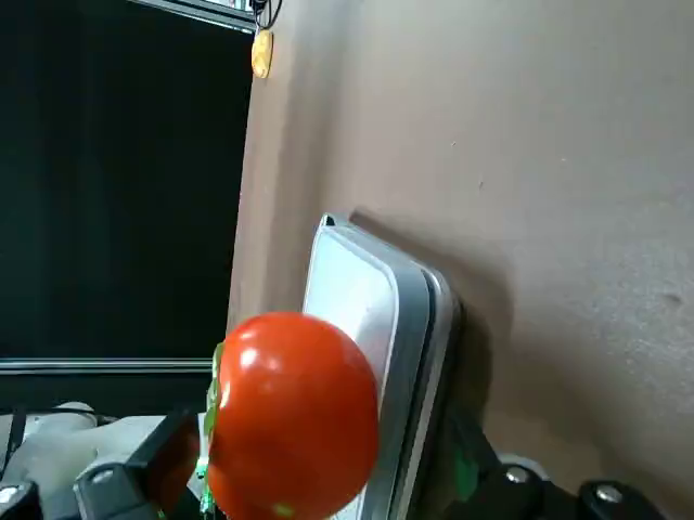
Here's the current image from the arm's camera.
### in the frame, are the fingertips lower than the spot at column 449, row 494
No.

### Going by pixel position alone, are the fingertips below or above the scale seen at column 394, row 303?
The fingertips appear below the scale seen at column 394, row 303 in the picture.

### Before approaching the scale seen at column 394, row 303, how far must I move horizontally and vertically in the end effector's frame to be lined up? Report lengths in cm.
You'd move 2.7 centimetres right and 3.6 centimetres up.

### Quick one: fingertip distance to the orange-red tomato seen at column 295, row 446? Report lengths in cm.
Close to 2.1 centimetres.

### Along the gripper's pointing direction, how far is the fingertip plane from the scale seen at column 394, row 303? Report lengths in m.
Around 0.019 metres forward.

